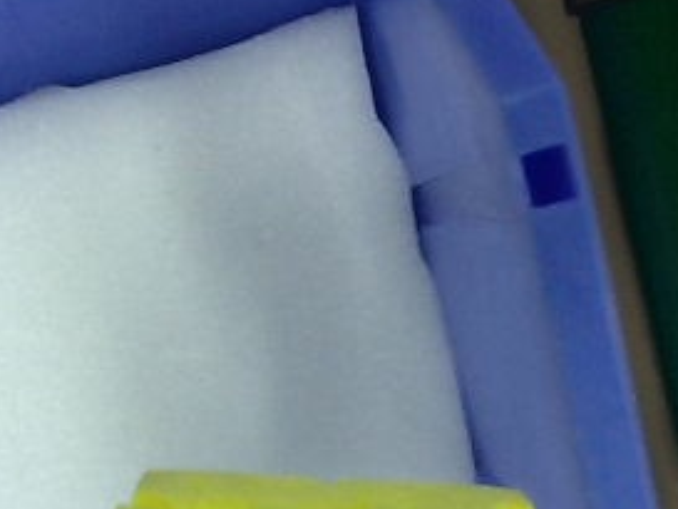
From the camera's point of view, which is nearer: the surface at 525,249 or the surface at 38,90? the surface at 525,249
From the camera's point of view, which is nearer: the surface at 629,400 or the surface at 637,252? the surface at 629,400
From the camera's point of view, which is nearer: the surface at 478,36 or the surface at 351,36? the surface at 478,36
